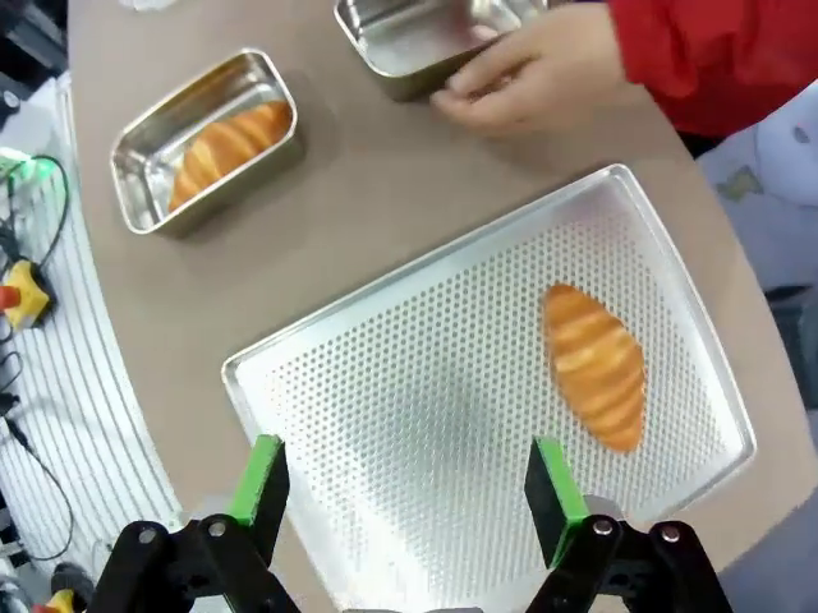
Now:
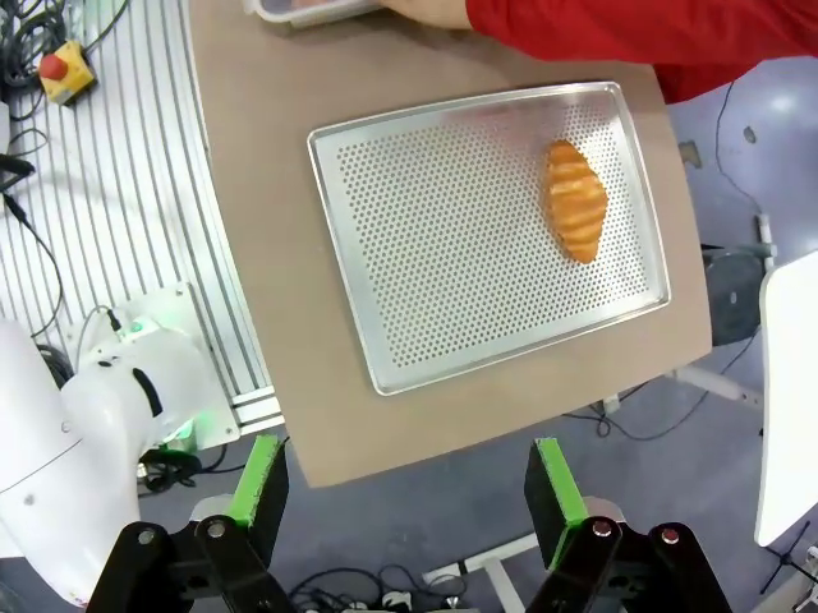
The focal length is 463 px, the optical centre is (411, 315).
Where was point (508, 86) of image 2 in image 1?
[468, 224]
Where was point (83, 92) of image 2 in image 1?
[47, 312]
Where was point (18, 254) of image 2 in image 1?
[28, 477]
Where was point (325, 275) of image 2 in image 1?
[284, 528]
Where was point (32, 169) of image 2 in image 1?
[17, 398]
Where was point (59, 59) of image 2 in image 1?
[9, 287]
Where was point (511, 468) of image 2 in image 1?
hidden
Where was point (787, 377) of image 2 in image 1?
out of view
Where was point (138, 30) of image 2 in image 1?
[81, 235]
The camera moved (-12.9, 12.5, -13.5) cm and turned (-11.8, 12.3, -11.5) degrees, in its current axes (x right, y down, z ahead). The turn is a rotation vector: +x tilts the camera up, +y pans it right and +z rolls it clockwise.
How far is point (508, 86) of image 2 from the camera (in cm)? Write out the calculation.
Same point in image 1: (468, 224)
Lens distortion: too large to triangulate
Estimated depth ~ 50.6 cm
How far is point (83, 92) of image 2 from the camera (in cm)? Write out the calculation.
Same point in image 1: (47, 312)
Lens distortion: too large to triangulate
Estimated depth ~ 54.5 cm
